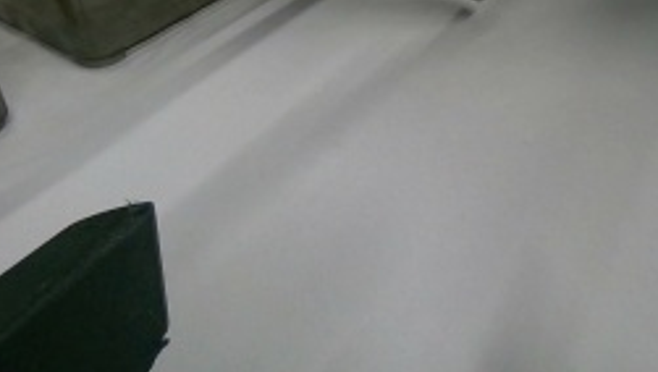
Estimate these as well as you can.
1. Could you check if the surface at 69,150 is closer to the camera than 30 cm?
Yes.
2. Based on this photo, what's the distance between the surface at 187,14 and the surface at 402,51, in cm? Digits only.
9.0
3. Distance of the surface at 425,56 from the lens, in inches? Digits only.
9.4
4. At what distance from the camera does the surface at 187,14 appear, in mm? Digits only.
241
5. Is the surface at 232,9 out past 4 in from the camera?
Yes.
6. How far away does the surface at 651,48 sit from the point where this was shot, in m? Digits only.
0.260
